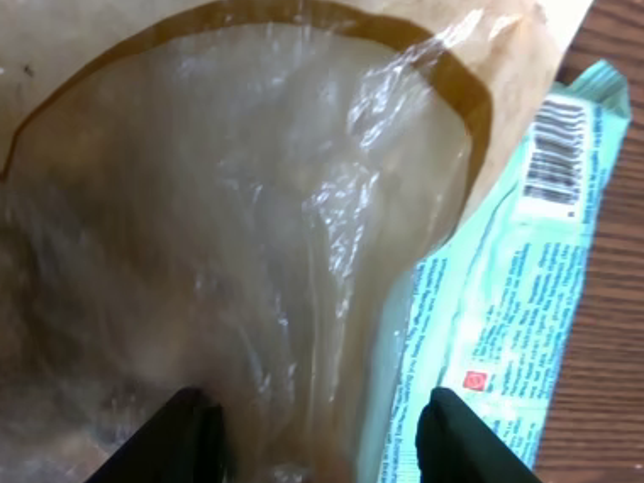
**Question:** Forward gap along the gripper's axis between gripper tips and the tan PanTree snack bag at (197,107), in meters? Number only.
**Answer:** 0.036

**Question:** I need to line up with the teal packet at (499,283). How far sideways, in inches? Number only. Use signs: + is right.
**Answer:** 1.8

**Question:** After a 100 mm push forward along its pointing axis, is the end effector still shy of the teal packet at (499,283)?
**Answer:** No.

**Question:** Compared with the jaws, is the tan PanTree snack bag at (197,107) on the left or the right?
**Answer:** left

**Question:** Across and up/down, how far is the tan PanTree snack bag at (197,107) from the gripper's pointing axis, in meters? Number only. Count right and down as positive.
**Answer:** [-0.020, -0.046]

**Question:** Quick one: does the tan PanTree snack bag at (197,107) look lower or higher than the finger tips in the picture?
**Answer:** Higher.

